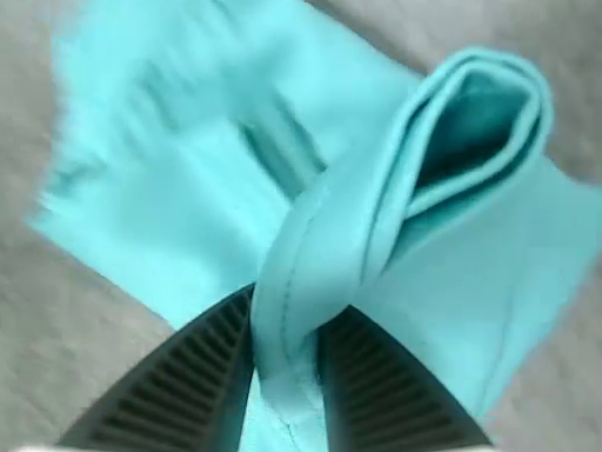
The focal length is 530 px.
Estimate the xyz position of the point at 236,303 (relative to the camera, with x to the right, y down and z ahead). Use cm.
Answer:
(-1.4, 1.7, 12.1)

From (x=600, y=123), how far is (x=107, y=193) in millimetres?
180

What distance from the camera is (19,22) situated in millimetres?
193

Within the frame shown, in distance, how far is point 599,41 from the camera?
0.179 meters

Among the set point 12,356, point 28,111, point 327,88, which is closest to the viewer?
point 327,88

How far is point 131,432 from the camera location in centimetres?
8.4

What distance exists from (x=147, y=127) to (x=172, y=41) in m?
0.032

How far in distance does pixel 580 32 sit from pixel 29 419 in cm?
26.0

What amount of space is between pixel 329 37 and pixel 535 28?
0.236 feet

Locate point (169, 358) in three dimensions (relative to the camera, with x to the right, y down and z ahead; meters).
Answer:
(-0.024, 0.024, 0.100)

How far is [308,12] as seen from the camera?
0.593 ft

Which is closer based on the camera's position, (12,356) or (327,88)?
(327,88)

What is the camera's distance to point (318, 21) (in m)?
0.180

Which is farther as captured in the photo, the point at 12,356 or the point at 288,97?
the point at 12,356

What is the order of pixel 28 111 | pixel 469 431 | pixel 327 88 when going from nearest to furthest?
pixel 469 431 < pixel 327 88 < pixel 28 111

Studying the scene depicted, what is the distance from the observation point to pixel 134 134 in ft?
0.629

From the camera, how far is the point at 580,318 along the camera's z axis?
0.201 meters

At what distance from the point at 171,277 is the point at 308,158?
6.7 centimetres

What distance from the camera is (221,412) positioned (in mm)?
92

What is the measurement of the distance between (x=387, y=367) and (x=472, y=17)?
0.445ft

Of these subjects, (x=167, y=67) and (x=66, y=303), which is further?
(x=66, y=303)

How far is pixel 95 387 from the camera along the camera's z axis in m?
0.222

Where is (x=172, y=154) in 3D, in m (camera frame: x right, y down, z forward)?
(-0.046, -0.025, 0.190)
